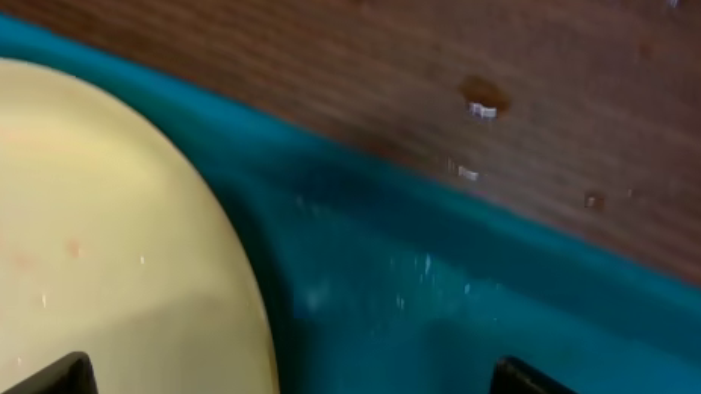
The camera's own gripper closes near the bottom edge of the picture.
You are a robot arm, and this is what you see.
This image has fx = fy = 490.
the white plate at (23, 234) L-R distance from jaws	left by 3 inches
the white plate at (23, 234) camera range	6 inches
